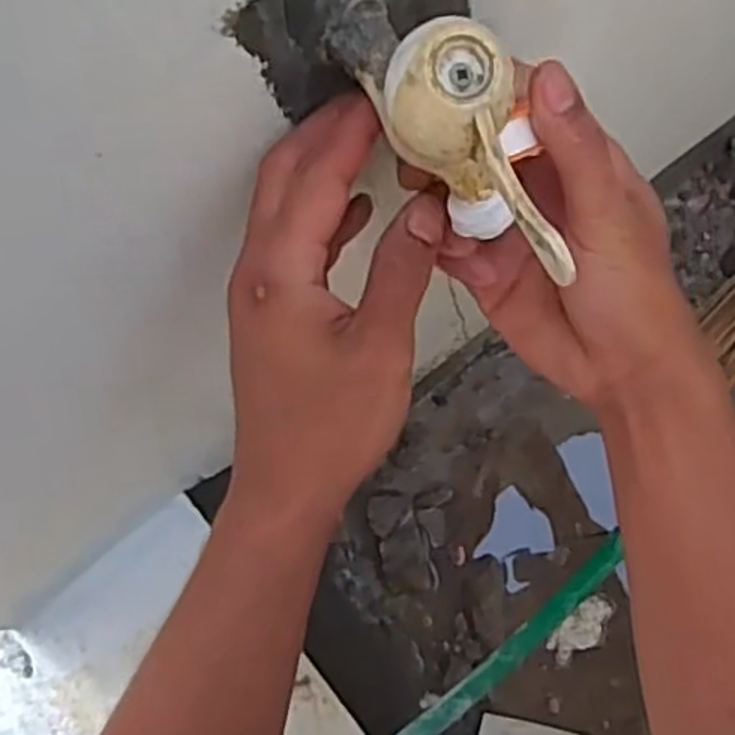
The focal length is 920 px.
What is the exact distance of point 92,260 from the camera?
60.7cm

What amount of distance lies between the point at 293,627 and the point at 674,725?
17.3 centimetres

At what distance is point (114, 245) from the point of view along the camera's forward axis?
614 mm

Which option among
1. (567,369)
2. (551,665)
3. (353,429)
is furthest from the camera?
(551,665)

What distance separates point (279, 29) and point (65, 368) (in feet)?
1.111

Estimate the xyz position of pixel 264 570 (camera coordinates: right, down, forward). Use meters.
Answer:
(-0.038, 0.077, 0.346)

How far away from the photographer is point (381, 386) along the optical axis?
1.149ft

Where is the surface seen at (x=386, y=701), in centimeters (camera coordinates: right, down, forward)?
(1.8, 30.0, 80.8)

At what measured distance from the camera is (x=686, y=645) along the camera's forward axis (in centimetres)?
37.1

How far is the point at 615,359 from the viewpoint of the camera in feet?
1.243

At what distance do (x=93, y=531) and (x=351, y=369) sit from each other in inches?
13.95

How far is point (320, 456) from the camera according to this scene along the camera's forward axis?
347 millimetres

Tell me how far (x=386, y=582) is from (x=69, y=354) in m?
0.363

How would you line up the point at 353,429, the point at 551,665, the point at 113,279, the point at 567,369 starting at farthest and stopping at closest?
the point at 551,665, the point at 113,279, the point at 567,369, the point at 353,429

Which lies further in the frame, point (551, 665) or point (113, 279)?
point (551, 665)

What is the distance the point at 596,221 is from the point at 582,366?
66 millimetres

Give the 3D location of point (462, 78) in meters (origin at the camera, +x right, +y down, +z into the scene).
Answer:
(0.029, -0.084, 0.279)

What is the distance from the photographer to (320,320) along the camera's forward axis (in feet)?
1.142

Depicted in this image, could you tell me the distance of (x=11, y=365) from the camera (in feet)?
1.916

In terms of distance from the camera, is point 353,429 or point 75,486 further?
point 75,486

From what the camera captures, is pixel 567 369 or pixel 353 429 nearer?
pixel 353 429

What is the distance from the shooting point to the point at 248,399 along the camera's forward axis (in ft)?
1.179

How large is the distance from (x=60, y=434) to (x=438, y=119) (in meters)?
0.411
